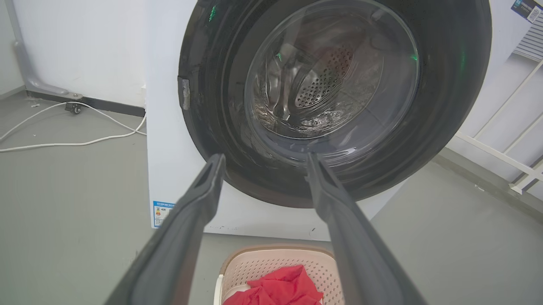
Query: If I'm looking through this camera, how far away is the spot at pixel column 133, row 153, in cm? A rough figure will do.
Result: 80 centimeters
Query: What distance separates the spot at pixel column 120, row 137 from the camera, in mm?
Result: 854 millimeters
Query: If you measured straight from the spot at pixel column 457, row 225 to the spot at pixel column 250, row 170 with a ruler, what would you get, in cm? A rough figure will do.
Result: 114 centimeters
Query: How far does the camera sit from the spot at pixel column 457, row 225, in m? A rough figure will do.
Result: 0.96 meters
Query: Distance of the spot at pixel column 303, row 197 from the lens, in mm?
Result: 459 millimeters
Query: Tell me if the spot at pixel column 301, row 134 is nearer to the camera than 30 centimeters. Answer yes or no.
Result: no
